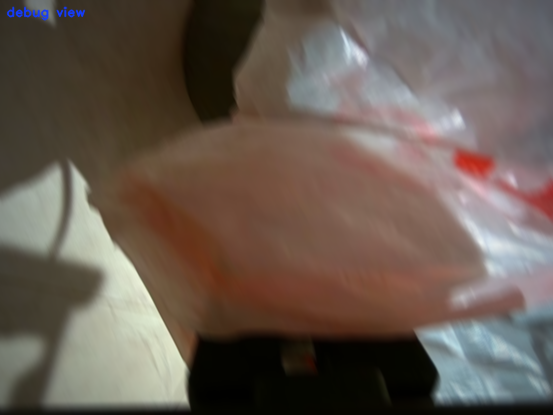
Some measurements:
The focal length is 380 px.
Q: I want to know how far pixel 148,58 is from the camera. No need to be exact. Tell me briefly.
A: 295 mm from the camera.
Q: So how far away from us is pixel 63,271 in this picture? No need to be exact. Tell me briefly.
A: Somewhere near 314 mm.
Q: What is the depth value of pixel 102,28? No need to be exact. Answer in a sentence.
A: Its depth is about 272 mm.
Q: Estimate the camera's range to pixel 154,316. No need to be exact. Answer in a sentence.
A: It's 374 mm away.
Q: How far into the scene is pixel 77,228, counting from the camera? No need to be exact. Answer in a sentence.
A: I'd say 309 mm.
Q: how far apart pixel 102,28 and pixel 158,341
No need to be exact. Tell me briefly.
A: Best guess: 299 mm.
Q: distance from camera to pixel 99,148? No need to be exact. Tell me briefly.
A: About 299 mm from the camera.
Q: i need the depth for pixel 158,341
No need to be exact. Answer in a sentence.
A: It's roughly 387 mm from the lens.
